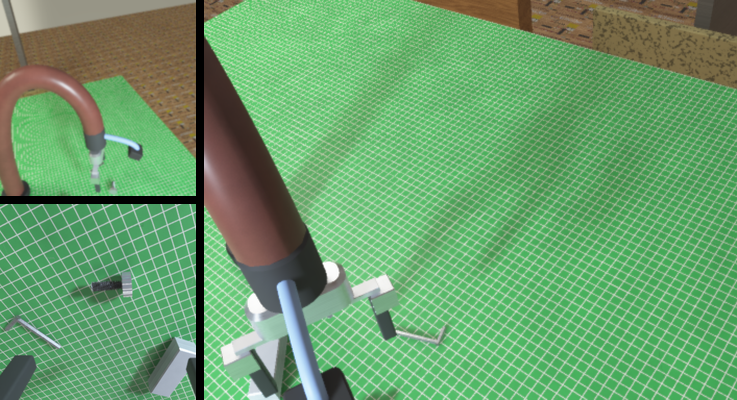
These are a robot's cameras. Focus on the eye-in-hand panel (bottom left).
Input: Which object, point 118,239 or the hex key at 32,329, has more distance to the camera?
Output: the hex key at 32,329
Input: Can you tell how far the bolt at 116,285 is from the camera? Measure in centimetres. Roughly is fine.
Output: 16 centimetres.
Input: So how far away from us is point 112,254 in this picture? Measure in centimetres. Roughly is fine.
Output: About 17 centimetres.
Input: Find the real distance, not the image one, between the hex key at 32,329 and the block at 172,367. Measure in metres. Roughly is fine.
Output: Roughly 0.16 metres in a straight line.
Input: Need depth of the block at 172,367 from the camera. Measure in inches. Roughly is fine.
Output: Roughly 8 inches.
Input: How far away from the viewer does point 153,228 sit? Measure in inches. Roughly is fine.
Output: Its depth is about 6 inches.
